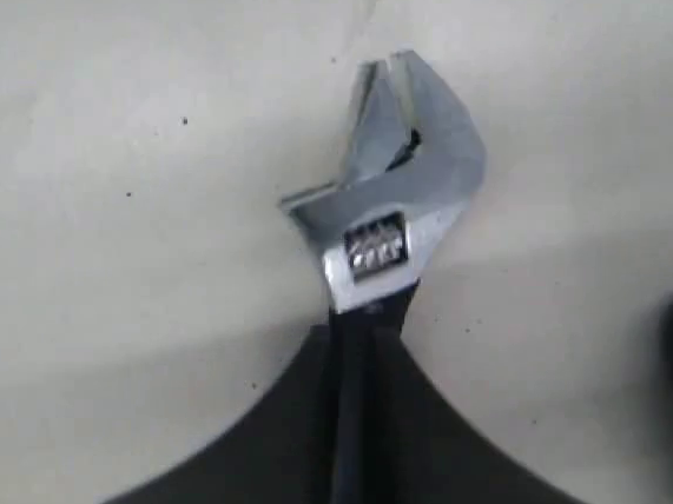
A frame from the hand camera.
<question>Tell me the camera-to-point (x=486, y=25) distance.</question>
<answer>14.4 centimeters</answer>
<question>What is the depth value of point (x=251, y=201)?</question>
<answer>15.7 centimeters</answer>
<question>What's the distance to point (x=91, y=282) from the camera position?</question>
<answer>16.3 centimeters</answer>
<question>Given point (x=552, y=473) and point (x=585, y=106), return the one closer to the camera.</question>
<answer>point (x=585, y=106)</answer>
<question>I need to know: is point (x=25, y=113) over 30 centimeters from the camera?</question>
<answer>no</answer>
